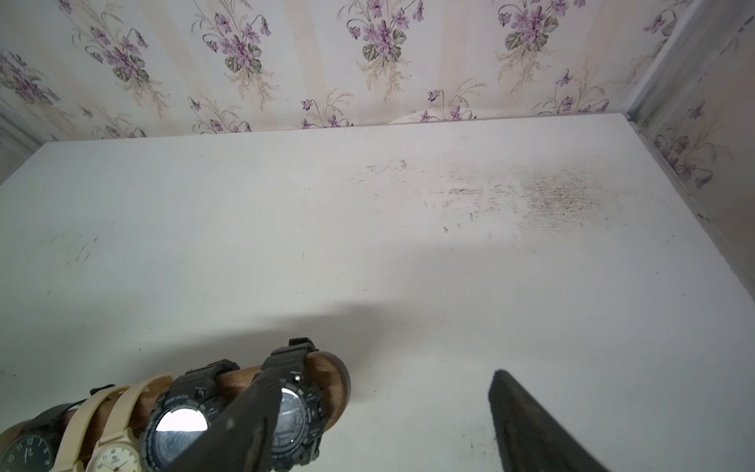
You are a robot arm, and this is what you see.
Should the end effector go left or right so it's aligned with the likely light watch @ (116, 448)?
That's left.
How far in the gripper's pointing direction does the likely light watch @ (116, 448) lie beyond the fingertips, in cm?
It's 3.1 centimeters.
How far ahead of your fingertips is the black sport watch @ (190, 405), counting only the way the gripper faces, in cm?
4.4 centimeters forward.
Before grasping the black sport watch @ (190, 405), what lateral and vertical alignment move is needed, in cm?
12.5 centimeters left and 8.2 centimeters down, roughly.
What vertical correction in the tool frame aligns the tool tip with the likely light watch @ (116, 448), in cm?
The likely light watch @ (116, 448) is 10.3 centimeters down.
